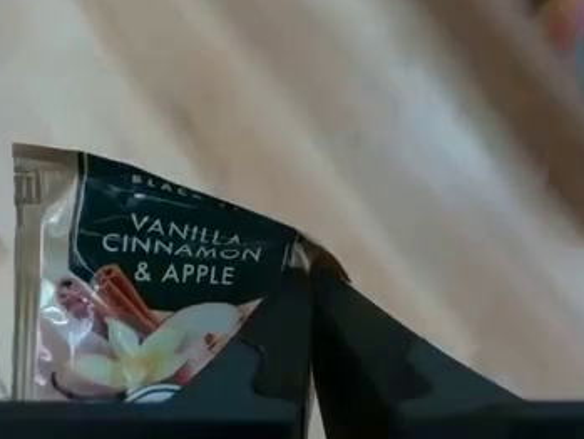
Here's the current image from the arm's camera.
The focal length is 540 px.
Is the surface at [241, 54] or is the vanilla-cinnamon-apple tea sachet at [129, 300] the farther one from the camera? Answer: The more distant is the surface at [241, 54].
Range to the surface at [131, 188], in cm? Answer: It's about 10.3 cm away.
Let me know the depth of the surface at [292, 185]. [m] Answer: About 0.212 m.
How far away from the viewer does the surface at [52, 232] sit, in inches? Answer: It's roughly 4.1 in from the lens.
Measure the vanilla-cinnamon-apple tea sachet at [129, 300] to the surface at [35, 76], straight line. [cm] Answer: Roughly 17.0 cm.
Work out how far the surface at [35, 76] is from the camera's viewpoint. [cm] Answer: I'd say 23.2 cm.
